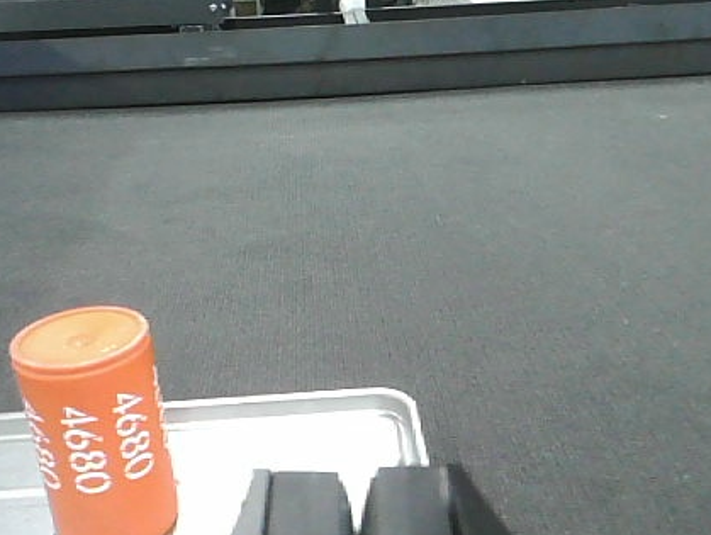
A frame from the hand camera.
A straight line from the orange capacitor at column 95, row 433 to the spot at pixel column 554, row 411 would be 7.9 inches long.
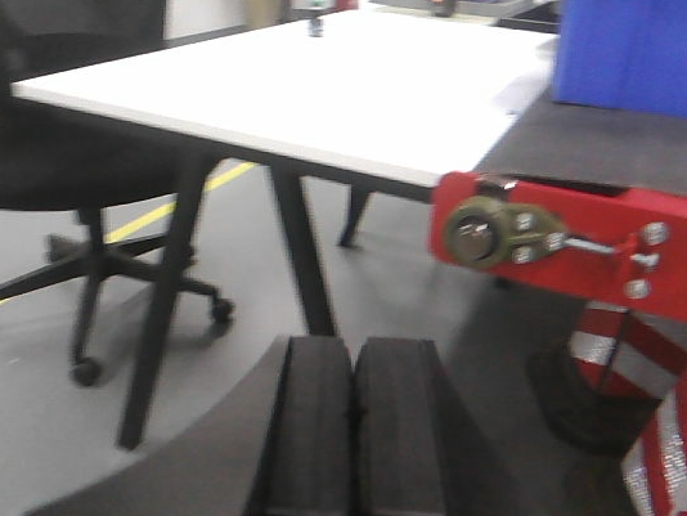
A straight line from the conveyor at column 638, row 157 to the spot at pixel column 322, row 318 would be 23.5 inches long.
